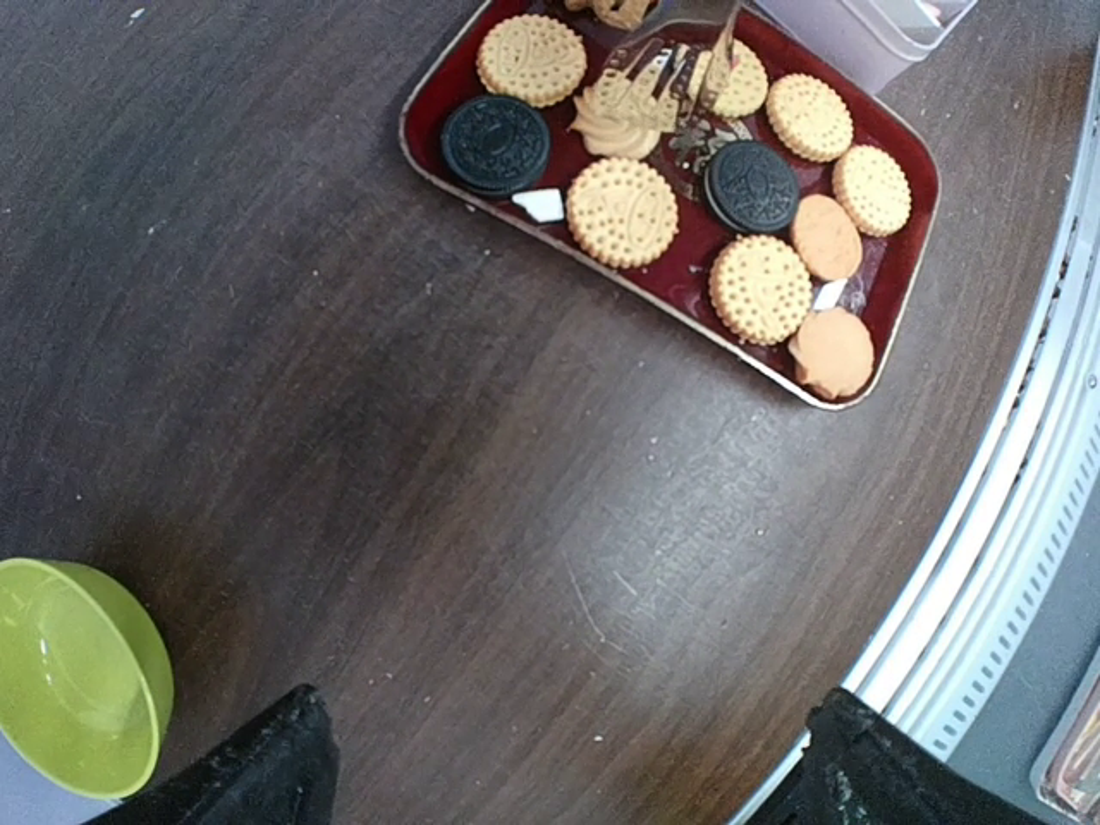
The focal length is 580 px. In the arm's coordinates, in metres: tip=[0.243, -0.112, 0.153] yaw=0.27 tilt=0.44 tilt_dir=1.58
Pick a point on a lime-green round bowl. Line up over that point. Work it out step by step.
Lime-green round bowl: at (86, 669)
Where the gripper would land: (528, 554)
Gap right in the picture ~ -0.220 m
Gap up in the picture ~ -0.065 m
Picture right, in the arm's axes = (cos(yaw), sin(yaw)) = (cos(0.27), sin(0.27)) = (0.964, 0.267)
Picture up, in the arm's axes = (-sin(yaw), cos(yaw)) = (-0.267, 0.964)
Move = gap right * picture right + gap up * picture up = -0.220 * (0.964, 0.267) + (-0.065) * (-0.267, 0.964) = (-0.195, -0.121) m
New position = tip + move = (0.243, -0.112) + (-0.195, -0.121) = (0.048, -0.233) m
Length of the move = sqrt((-0.195)**2 + (-0.121)**2) = 0.229 m
Lined up before the move (within 0.02 m)? 0.229 >= 0.02, so no
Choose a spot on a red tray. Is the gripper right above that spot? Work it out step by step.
Red tray: at (674, 282)
Where the gripper would land: (528, 554)
Gap right in the picture ~ 0.061 m
Gap up in the picture ~ 0.116 m
Picture right, in the arm's axes = (cos(yaw), sin(yaw)) = (cos(0.27), sin(0.27)) = (0.964, 0.267)
Picture up, in the arm's axes = (-sin(yaw), cos(yaw)) = (-0.267, 0.964)
Move = gap right * picture right + gap up * picture up = 0.061 * (0.964, 0.267) + 0.116 * (-0.267, 0.964) = (0.028, 0.128) m
New position = tip + move = (0.243, -0.112) + (0.028, 0.128) = (0.271, 0.016) m
Length of the move = sqrt(0.028**2 + 0.128**2) = 0.131 m
Lined up (within 0.02 m)? 0.131 >= 0.02, so no
